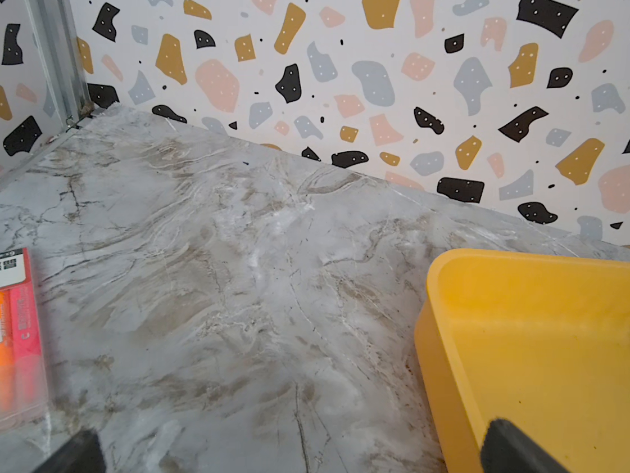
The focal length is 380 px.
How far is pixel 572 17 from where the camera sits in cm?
36.7

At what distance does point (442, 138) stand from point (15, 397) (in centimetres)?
45.1

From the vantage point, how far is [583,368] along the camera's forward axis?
1.085 feet

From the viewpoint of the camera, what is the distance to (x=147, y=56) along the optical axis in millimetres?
443

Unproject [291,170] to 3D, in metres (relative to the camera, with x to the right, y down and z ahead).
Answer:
(-0.031, -0.074, 0.454)

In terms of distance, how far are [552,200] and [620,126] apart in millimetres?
96

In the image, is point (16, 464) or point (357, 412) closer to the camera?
point (16, 464)

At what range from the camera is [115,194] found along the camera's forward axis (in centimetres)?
36.6

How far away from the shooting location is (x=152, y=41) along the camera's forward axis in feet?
1.411

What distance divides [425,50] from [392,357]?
0.952ft

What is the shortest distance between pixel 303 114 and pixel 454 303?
26.8 cm

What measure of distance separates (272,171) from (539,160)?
1.001 feet

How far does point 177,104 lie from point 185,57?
0.060 metres

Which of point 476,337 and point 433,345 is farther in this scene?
point 476,337

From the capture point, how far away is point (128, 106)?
488 millimetres

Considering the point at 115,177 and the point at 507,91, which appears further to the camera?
the point at 507,91

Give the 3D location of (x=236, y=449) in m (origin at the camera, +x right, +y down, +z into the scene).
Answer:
(-0.051, 0.126, 0.237)

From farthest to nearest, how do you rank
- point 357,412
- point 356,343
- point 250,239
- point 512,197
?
point 512,197 > point 250,239 > point 356,343 > point 357,412

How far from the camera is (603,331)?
1.176 feet

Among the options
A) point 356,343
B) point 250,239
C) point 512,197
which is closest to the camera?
point 356,343

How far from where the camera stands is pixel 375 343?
0.312 meters

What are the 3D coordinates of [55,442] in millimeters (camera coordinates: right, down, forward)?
(-157, 116, 217)

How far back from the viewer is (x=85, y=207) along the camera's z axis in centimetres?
34.7
